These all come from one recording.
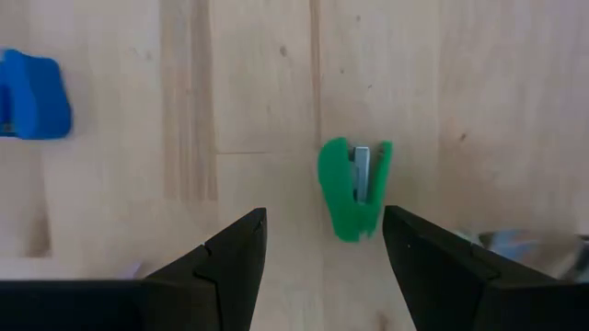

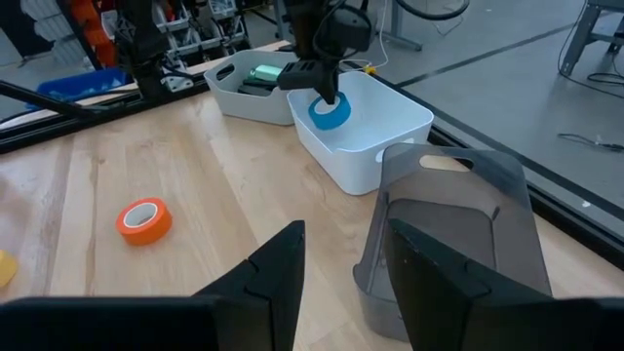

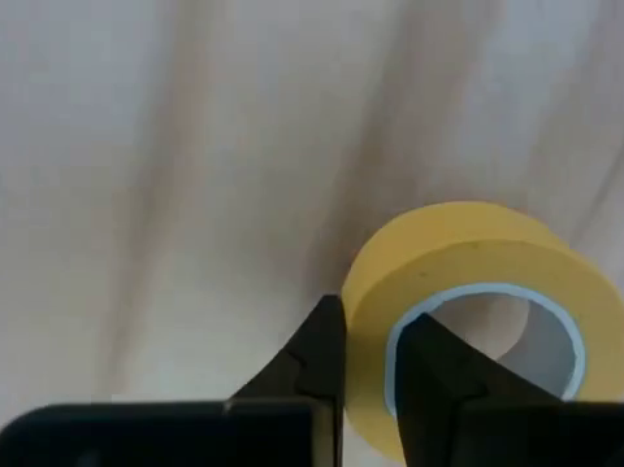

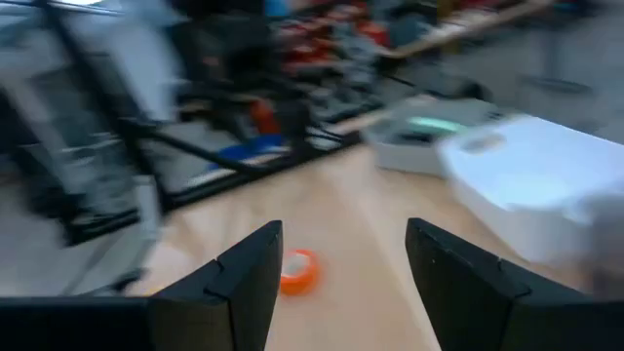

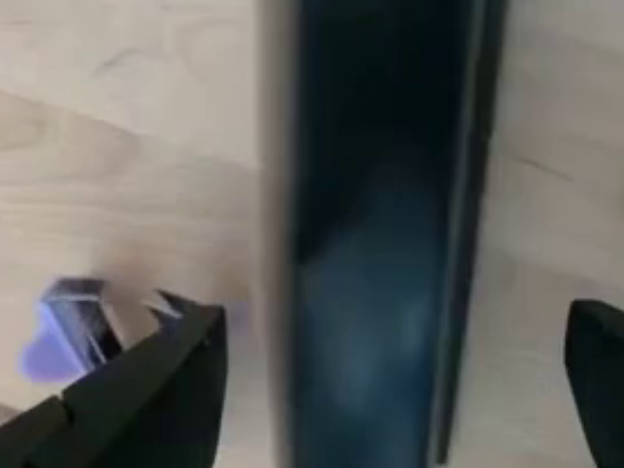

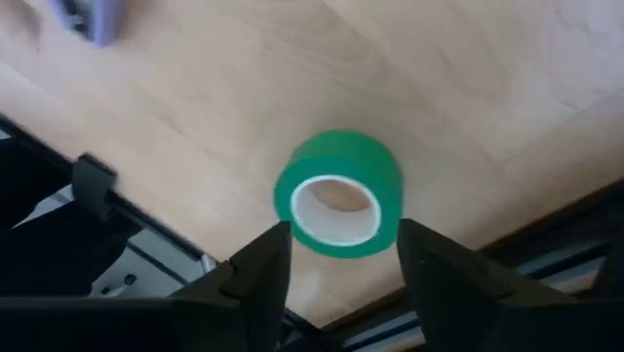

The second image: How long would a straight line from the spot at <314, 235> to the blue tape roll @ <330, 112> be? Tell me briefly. Close to 0.20 metres.
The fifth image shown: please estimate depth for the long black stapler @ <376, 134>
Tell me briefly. 0.10 metres.
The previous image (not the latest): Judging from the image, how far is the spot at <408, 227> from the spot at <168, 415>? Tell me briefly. Somewhere around 0.04 metres.
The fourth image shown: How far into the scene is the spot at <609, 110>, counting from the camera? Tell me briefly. It's roughly 2.15 metres from the lens.
